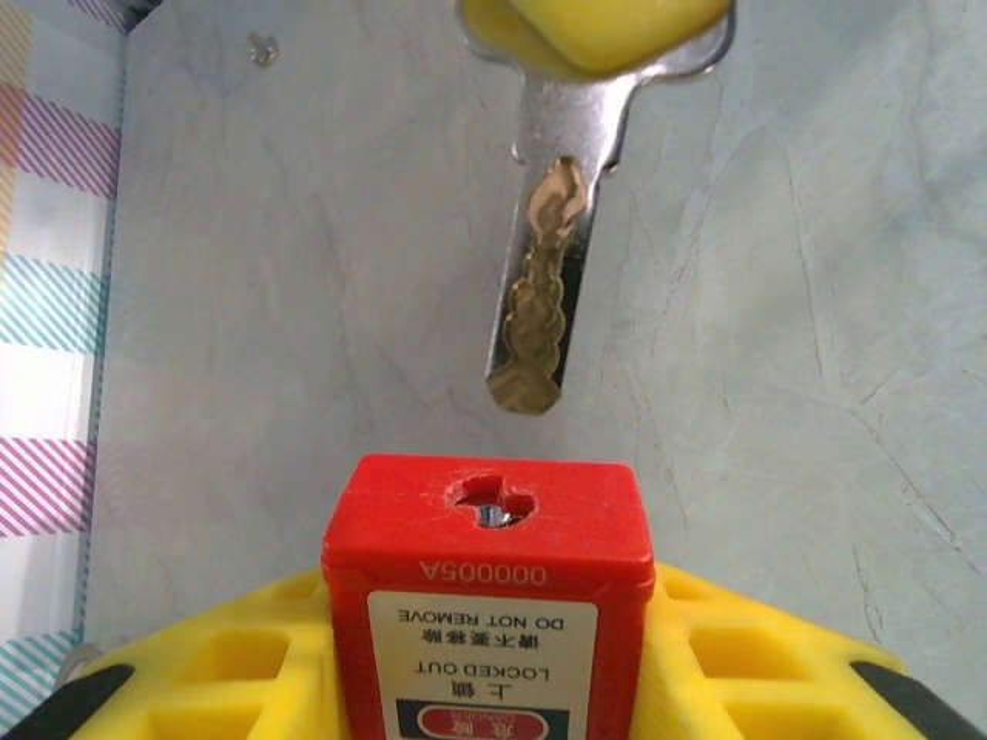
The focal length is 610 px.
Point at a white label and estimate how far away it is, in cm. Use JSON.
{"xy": [471, 666], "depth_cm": 7.1}
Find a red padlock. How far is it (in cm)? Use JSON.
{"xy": [491, 581], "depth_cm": 6.6}
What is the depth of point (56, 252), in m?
0.60
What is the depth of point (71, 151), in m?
0.63
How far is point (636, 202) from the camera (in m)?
0.30
